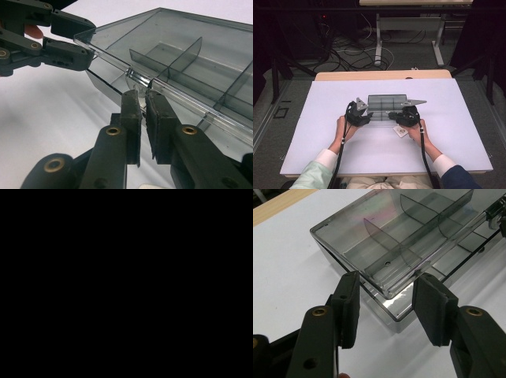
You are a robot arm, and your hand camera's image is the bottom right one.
- distance from camera to the point at column 391, row 303: 16.4 centimeters
- camera range to the point at column 481, row 252: 14.0 centimeters
- the point at column 316, row 319 distance from lens: 6.8 centimeters
